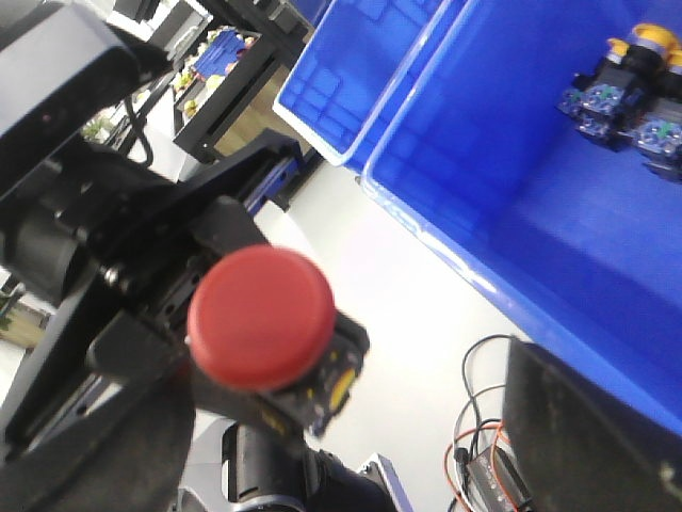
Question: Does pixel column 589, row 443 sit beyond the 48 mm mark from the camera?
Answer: Yes

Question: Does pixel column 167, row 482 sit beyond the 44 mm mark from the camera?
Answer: Yes

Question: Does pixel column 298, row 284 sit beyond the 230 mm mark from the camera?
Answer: No

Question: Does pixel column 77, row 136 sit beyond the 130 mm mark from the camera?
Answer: Yes

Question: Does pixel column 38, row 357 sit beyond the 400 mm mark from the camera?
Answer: No

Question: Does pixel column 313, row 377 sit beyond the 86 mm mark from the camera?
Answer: Yes

